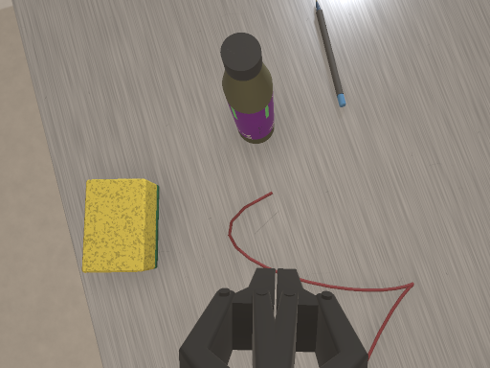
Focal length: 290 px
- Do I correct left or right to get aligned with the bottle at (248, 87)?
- left
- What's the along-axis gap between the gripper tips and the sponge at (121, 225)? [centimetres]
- ~14.8 centimetres
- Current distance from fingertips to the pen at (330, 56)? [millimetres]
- ~305 millimetres
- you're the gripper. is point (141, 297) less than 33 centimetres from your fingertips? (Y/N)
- Y
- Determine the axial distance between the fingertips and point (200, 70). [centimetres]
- ~24.2 centimetres
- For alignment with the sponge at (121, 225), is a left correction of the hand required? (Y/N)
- Y
